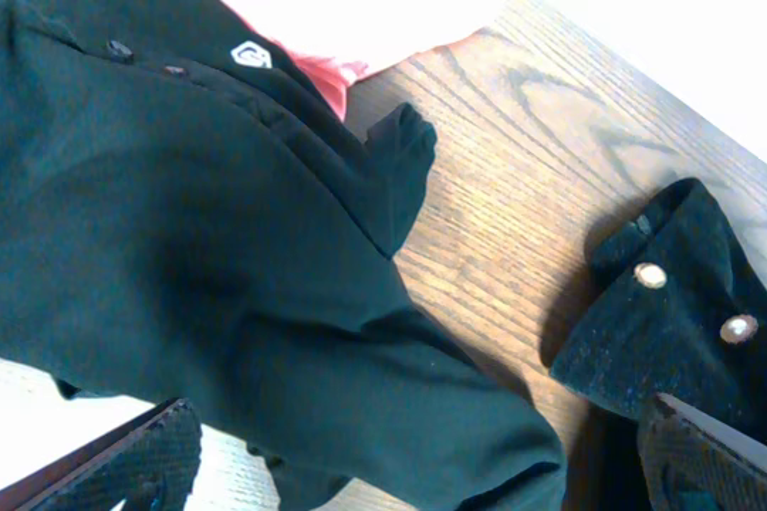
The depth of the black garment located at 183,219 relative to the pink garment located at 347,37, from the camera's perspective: closer.
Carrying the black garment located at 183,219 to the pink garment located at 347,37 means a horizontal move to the right in the frame.
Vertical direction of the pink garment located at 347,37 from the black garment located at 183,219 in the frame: up
